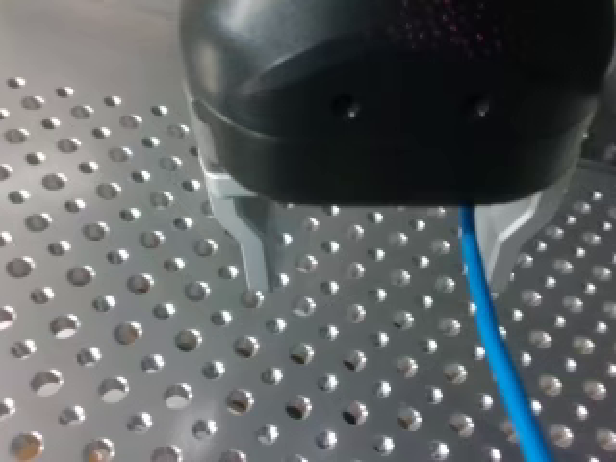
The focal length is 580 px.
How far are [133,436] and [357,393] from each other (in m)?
0.075

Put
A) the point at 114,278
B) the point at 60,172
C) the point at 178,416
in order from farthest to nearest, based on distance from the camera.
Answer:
the point at 60,172 → the point at 114,278 → the point at 178,416

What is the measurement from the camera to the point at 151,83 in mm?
276

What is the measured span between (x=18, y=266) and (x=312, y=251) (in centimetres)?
10.7

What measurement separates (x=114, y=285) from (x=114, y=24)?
150 millimetres

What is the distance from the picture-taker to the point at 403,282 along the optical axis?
243 mm

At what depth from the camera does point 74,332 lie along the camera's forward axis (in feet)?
0.651

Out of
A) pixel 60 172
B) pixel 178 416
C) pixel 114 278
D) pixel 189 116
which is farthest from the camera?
pixel 189 116

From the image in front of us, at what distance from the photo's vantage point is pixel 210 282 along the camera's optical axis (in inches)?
8.66

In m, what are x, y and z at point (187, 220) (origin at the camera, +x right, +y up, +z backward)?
(-0.048, 0.004, -0.236)

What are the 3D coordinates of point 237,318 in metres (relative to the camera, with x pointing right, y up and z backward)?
(-0.026, -0.032, -0.213)

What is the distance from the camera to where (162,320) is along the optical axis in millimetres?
207

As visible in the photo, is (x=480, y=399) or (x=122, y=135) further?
(x=122, y=135)

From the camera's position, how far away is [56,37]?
0.921 ft

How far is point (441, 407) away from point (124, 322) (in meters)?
0.117

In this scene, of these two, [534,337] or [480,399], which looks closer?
[480,399]

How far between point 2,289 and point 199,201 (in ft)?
0.253

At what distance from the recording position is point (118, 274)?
0.214 metres

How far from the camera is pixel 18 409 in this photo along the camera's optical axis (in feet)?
0.592

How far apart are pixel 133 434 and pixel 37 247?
0.255 feet

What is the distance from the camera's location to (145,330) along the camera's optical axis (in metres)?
0.204

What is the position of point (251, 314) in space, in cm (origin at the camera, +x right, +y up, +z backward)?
(-2.1, -3.1, -21.5)

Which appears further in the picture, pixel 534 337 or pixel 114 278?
pixel 534 337
